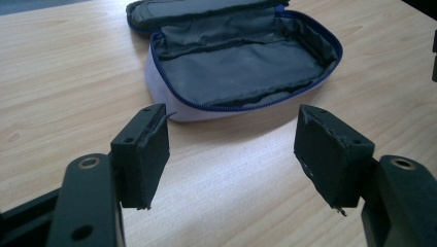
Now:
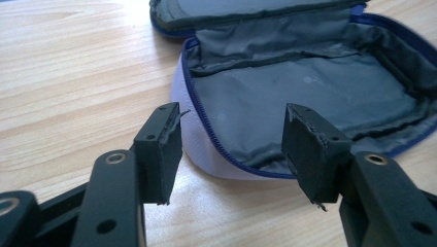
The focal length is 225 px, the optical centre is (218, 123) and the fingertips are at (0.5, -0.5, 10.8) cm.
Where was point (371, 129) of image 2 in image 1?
[288, 86]
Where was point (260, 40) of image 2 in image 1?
[210, 33]
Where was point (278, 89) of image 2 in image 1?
[226, 66]
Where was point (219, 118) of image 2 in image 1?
[180, 85]
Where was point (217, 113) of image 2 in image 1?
[180, 82]
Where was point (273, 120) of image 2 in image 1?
[221, 86]
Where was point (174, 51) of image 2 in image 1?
[147, 45]
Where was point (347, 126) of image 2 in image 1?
[272, 85]
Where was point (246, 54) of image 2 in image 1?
[201, 43]
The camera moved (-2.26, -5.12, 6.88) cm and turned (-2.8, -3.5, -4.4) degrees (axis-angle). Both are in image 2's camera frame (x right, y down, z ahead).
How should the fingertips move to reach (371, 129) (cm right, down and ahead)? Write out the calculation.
In image 1: (288, 86)
Lens distortion: small
Without the rotation = (288, 86) rotated by (2.8, 3.5, 4.4) degrees = (307, 80)
Disparity in x = 307 - 371 = -64 px
Pixels from centre = 307 - 218 = 89 px
Depth = (focal length · move right - pixels from centre · move ahead) / disparity = (225 · (-2.26) - 89 · 6.88) / (-64) = (-508.5 - 612.32) / (-64) = -1120.82 / (-64) = 17.5 cm
Right of the camera = (x - centre x) · depth / focal length = (371 - 218) · 17.5 / 225 = 11.9 cm
Down from the camera = (y - centre y) · depth / focal length = (129 - 123) · 17.5 / 225 = 0.5 cm
From the fingertips = (right, down, depth) - fingertips = (11.9, 0.5, 17.5) - (0.5, -0.5, 10.8) = (11.4, 1.0, 6.7) cm
Would the fingertips close on that exact spot? no
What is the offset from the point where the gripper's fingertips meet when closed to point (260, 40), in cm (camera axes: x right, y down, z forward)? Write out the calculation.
In image 1: (210, 33)
Lens distortion: small
Without the rotation = (210, 33) rotated by (2.8, 3.5, 4.4) degrees = (231, 20)
Disparity in x = 231 - 260 = -29 px
Pixels from centre = 231 - 218 = 13 px
Depth = (focal length · move right - pixels from centre · move ahead) / disparity = (225 · (-2.26) - 13 · 6.88) / (-29) = (-508.5 - 89.44) / (-29) = -597.94 / (-29) = 20.6 cm
Right of the camera = (x - centre x) · depth / focal length = (260 - 218) · 20.6 / 225 = 3.8 cm
Down from the camera = (y - centre y) · depth / focal length = (40 - 123) · 20.6 / 225 = -7.6 cm
From the fingertips = (right, down, depth) - fingertips = (3.8, -7.6, 20.6) - (0.5, -0.5, 10.8) = (3.3, -7.1, 9.8) cm
Would the fingertips close on that exact spot? no
